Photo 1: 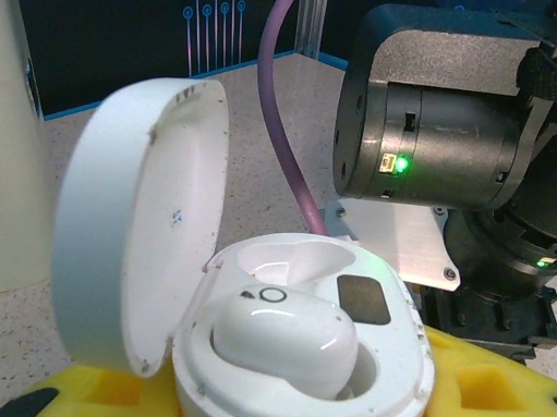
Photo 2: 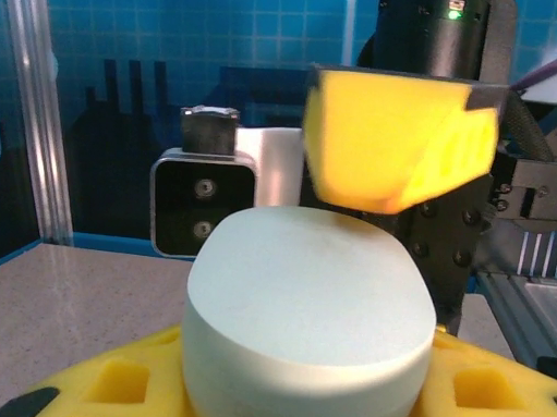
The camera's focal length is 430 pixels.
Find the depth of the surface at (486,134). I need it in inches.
about 4.4 inches
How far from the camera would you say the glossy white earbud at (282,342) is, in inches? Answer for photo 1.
about 2.2 inches
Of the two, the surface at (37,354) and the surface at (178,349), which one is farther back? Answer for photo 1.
the surface at (37,354)
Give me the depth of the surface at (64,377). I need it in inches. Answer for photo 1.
about 2.7 inches
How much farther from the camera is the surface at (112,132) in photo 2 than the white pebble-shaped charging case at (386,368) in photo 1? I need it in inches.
25.9 inches
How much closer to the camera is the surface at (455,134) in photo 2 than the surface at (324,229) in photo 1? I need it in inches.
3.8 inches
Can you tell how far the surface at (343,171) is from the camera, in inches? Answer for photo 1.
about 6.3 inches
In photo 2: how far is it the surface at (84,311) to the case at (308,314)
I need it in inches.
about 21.5 inches
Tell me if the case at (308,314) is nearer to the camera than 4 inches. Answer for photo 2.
yes
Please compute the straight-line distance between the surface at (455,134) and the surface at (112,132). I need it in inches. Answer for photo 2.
about 27.9 inches
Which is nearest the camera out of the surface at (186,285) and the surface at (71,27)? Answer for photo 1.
the surface at (186,285)
